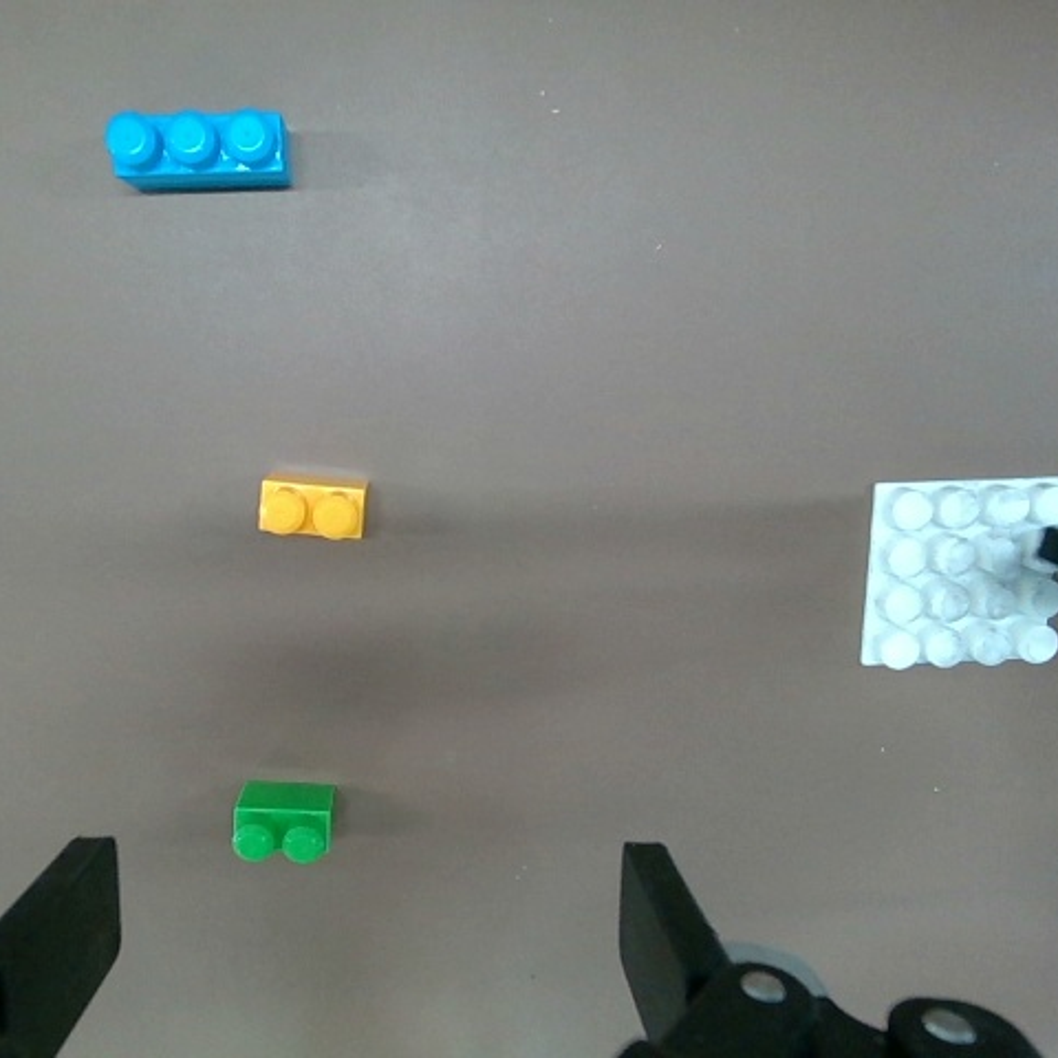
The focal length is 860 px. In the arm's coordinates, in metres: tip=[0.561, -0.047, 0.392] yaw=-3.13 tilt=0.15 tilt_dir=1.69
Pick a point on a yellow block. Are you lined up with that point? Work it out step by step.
Yellow block: at (296, 505)
Going straight down, the gripper lands at: (400, 490)
Gap right in the picture ≈ -0.061 m
Gap up in the picture ≈ 0.001 m
Picture right, in the arm's axes = (cos(yaw), sin(yaw)) = (cos(-3.13), sin(-3.13)) = (-1.000, -0.012)
Picture up, in the arm's axes = (-sin(yaw), cos(yaw)) = (0.012, -1.000)
Move = gap right × picture right + gap up × picture up = -0.061 × (-1.000, -0.012) + 0.001 × (0.012, -1.000) = (0.061, 0.000) m
Target = tip + move = (0.561, -0.047) + (0.061, 0.000) = (0.622, -0.047) m
Distance to move = √(0.061² + 0.000²) = 0.061 m
Lined up (within 0.02 m)? 0.061 ≥ 0.02, so no
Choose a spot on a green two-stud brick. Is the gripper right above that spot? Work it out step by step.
Green two-stud brick: at (281, 816)
Going straight down, the gripper lands at: (400, 490)
Gap right in the picture ≈ -0.083 m
Gap up in the picture ≈ -0.207 m
Picture right, in the arm's axes = (cos(yaw), sin(yaw)) = (cos(-3.13), sin(-3.13)) = (-1.000, -0.012)
Picture up, in the arm's axes = (-sin(yaw), cos(yaw)) = (0.012, -1.000)
Move = gap right × picture right + gap up × picture up = -0.083 × (-1.000, -0.012) + (-0.207) × (0.012, -1.000) = (0.081, 0.208) m
Target = tip + move = (0.561, -0.047) + (0.081, 0.208) = (0.642, 0.161) m
Distance to move = √(0.081² + 0.208²) = 0.223 m
Lined up (within 0.02 m)? 0.223 ≥ 0.02, so no
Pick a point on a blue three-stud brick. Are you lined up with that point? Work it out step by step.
Blue three-stud brick: at (164, 153)
Going straight down, the gripper lands at: (400, 490)
Gap right in the picture ≈ -0.124 m
Gap up in the picture ≈ 0.199 m
Picture right, in the arm's axes = (cos(yaw), sin(yaw)) = (cos(-3.13), sin(-3.13)) = (-1.000, -0.012)
Picture up, in the arm's axes = (-sin(yaw), cos(yaw)) = (0.012, -1.000)
Move = gap right × picture right + gap up × picture up = -0.124 × (-1.000, -0.012) + 0.199 × (0.012, -1.000) = (0.126, -0.198) m
Target = tip + move = (0.561, -0.047) + (0.126, -0.198) = (0.687, -0.245) m
Distance to move = √(0.126² + (-0.198)²) = 0.235 m
Lined up (within 0.02 m)? 0.235 ≥ 0.02, so no
